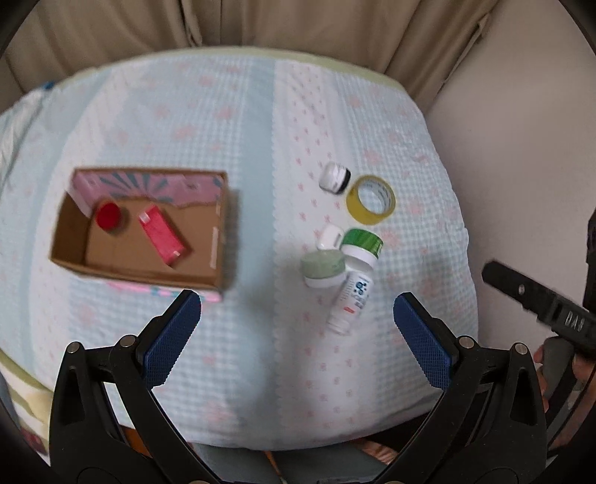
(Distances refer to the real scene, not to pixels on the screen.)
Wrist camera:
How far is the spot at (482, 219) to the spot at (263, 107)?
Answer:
roughly 74.0cm
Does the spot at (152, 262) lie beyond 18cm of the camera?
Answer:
yes
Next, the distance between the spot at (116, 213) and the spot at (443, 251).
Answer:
roughly 68.6cm
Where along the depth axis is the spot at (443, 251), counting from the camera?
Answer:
roughly 46.7cm
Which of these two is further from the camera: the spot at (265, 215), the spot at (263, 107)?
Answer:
the spot at (263, 107)
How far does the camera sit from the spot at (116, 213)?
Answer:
roughly 30.6cm
